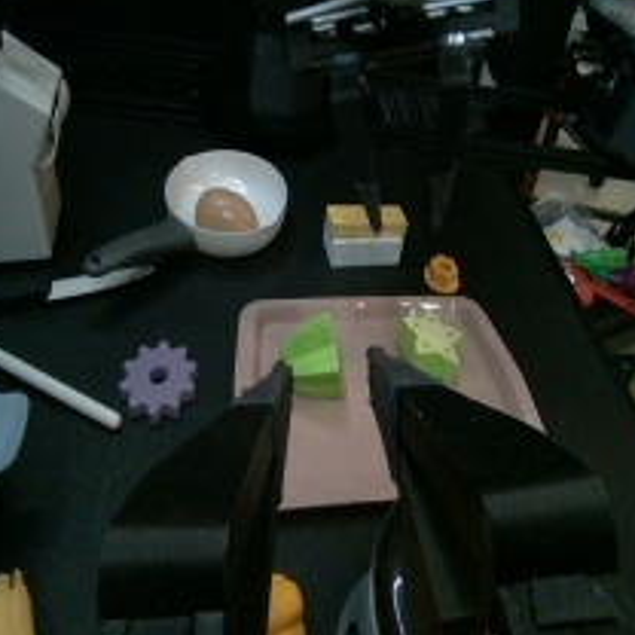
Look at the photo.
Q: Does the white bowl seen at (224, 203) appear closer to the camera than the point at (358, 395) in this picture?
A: no
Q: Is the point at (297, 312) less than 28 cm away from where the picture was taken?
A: no
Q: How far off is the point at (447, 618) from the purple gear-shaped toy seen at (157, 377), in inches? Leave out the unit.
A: 11.3
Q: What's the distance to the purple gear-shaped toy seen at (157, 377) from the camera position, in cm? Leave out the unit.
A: 35.0
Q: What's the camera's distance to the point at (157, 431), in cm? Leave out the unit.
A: 32.4
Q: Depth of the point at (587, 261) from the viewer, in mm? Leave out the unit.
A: 817
